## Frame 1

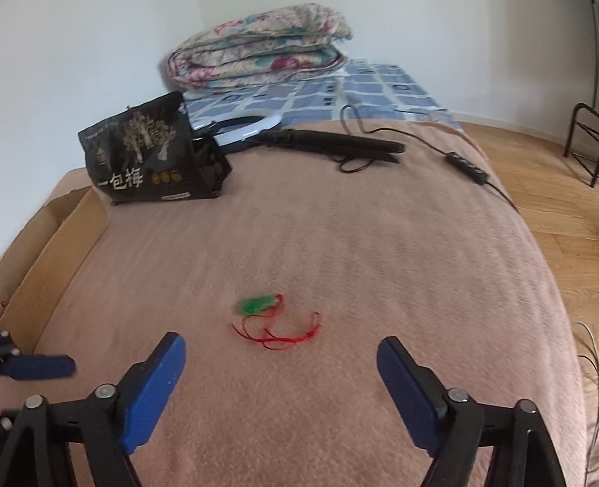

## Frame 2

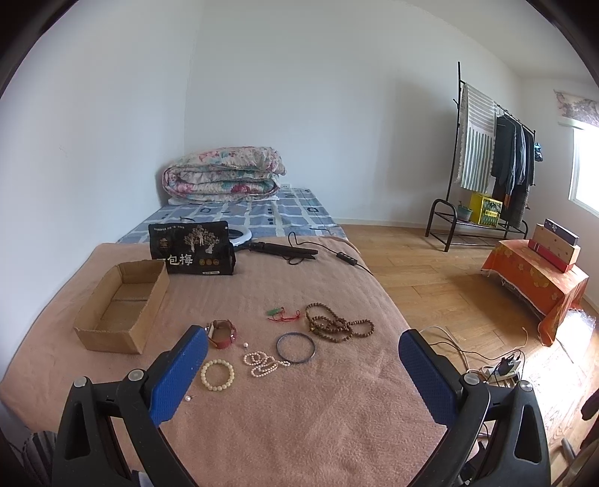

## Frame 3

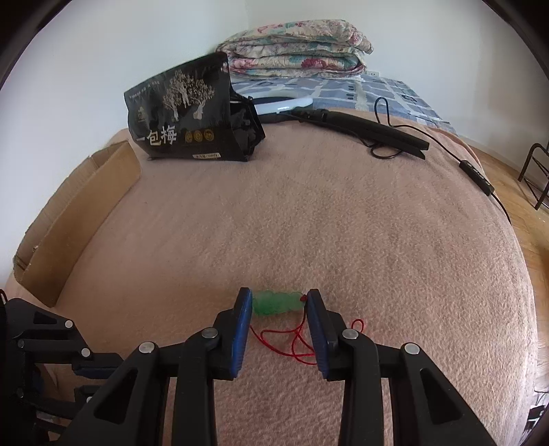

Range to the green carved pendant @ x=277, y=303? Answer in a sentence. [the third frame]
The camera is separated from the green carved pendant @ x=277, y=303 by 0.129 m.
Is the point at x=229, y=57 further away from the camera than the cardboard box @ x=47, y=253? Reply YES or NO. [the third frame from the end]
YES
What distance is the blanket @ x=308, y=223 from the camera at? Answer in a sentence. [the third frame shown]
The camera is separated from the blanket @ x=308, y=223 by 0.174 m.
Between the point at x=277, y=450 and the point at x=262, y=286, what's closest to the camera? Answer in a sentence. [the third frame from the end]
Between the point at x=277, y=450 and the point at x=262, y=286, the lens is nearest to the point at x=277, y=450.
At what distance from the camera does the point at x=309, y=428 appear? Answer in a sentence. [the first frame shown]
The range from the camera to the point at x=309, y=428 is 0.139 m.
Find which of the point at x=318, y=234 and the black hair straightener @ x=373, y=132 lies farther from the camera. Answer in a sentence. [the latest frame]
Between the black hair straightener @ x=373, y=132 and the point at x=318, y=234, the one that lies farther from the camera is the black hair straightener @ x=373, y=132.
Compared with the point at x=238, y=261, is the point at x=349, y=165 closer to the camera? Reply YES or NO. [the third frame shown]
NO
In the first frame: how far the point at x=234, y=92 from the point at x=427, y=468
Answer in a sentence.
Between the point at x=234, y=92 and the point at x=427, y=468, the distance is 1.153 m.
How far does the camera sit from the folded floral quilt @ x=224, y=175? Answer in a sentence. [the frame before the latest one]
The camera sees the folded floral quilt @ x=224, y=175 at a depth of 1.243 m.
